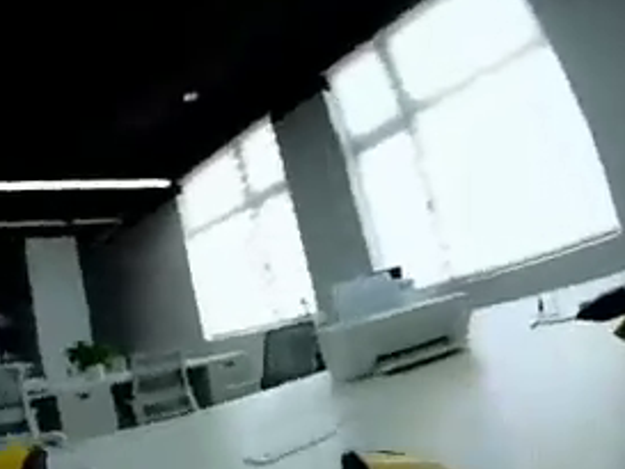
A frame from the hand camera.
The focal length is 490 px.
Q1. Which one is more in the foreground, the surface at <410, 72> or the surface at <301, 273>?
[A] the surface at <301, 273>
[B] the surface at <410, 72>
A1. [B]

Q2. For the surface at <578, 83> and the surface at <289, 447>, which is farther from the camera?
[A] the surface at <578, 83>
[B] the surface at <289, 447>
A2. [A]

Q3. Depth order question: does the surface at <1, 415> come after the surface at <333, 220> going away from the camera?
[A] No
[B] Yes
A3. [A]

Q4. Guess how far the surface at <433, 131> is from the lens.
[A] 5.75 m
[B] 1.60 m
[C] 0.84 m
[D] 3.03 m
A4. [D]

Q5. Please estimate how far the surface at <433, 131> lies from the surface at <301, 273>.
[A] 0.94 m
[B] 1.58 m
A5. [B]

